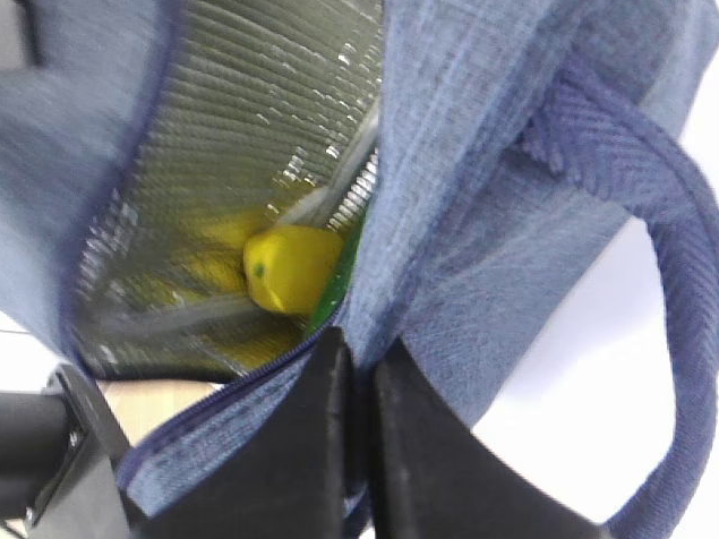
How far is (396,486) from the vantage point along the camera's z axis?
0.067m

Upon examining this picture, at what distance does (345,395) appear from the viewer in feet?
0.308

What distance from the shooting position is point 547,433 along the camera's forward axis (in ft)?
0.908

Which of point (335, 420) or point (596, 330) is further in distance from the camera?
point (596, 330)

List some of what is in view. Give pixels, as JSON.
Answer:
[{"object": "yellow lemon", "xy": [290, 267]}, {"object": "green cucumber", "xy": [341, 281]}]

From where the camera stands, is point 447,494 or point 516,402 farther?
point 516,402

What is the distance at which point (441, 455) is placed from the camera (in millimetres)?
73

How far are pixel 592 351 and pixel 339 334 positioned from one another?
0.652ft

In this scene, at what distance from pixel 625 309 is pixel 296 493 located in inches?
9.37

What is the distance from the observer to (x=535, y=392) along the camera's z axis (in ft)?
0.934

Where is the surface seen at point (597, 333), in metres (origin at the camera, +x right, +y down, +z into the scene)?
(0.114, 0.031, 0.270)

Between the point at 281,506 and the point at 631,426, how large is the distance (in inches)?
9.24

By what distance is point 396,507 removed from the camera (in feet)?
0.205

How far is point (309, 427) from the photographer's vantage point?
0.263 ft

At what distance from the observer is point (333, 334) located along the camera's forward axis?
0.362ft

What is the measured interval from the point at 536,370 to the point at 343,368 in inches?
8.36

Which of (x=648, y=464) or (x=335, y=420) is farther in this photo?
(x=648, y=464)

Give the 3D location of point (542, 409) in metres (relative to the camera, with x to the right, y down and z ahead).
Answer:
(0.091, 0.070, 0.281)
